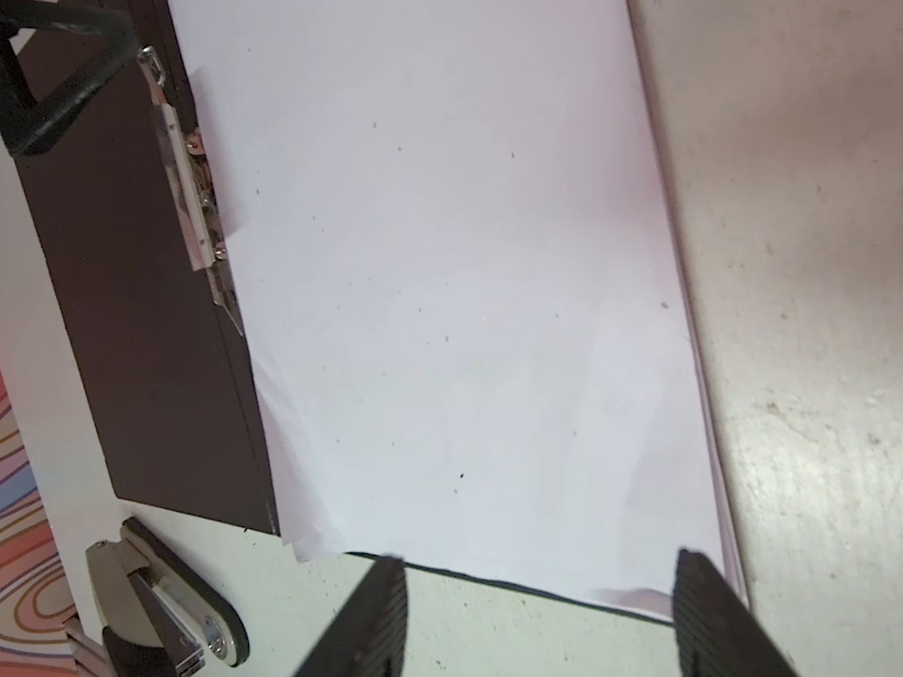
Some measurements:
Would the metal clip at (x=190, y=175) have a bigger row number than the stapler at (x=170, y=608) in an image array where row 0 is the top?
no
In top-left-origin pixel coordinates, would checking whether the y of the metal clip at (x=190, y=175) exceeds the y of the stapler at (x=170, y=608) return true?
no
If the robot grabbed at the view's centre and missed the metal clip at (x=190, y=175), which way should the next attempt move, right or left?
left
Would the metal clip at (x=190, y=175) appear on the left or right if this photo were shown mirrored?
right
